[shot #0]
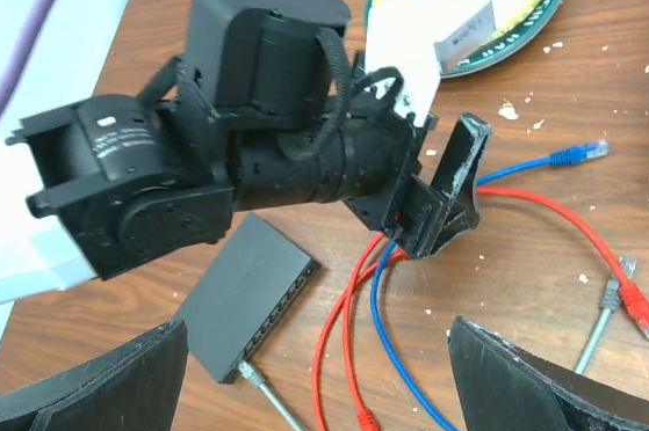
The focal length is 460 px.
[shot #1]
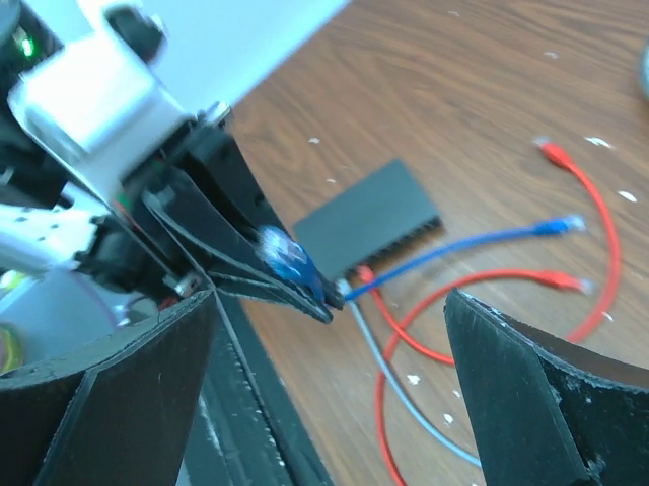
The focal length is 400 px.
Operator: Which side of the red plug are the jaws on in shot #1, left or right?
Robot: Left.
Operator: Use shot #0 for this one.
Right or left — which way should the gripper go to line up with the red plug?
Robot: Right.
